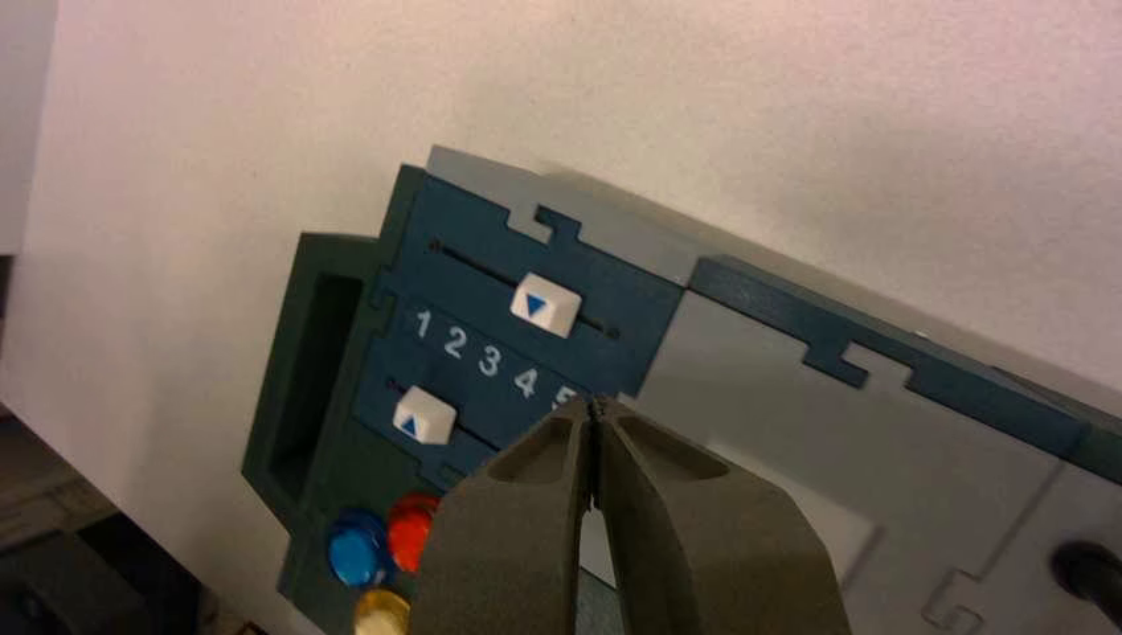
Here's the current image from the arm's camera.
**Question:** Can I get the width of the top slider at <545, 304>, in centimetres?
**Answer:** 2.0

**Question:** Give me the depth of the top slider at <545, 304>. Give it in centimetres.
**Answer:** 16.7

